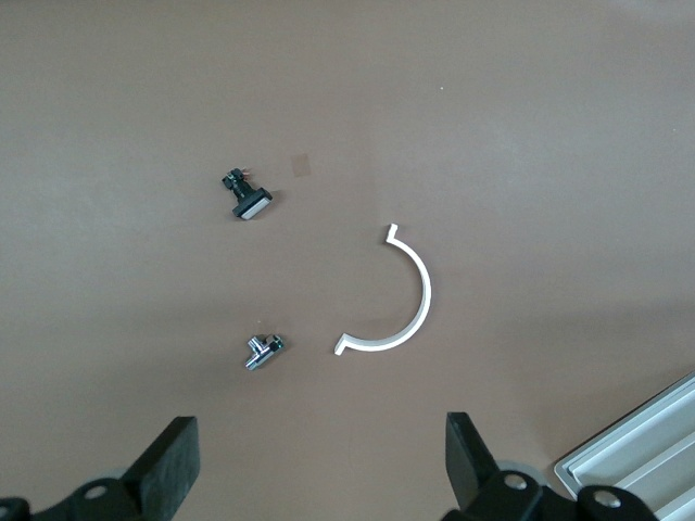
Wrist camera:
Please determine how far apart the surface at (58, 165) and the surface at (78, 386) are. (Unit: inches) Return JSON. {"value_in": 12.2}
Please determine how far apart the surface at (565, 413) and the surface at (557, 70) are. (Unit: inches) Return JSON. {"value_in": 18.8}
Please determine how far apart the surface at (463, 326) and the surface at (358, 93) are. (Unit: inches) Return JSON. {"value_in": 13.7}
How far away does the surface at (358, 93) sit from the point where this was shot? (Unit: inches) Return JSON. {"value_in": 22.0}
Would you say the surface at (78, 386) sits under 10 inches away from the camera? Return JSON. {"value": false}
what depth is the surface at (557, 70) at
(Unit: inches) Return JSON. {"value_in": 22.0}
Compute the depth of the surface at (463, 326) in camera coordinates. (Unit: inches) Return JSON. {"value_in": 23.2}
